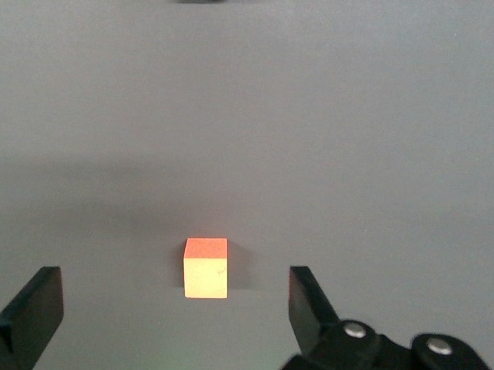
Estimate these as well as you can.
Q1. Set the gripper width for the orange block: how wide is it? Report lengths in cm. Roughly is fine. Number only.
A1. 6

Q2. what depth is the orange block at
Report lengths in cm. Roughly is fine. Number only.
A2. 55

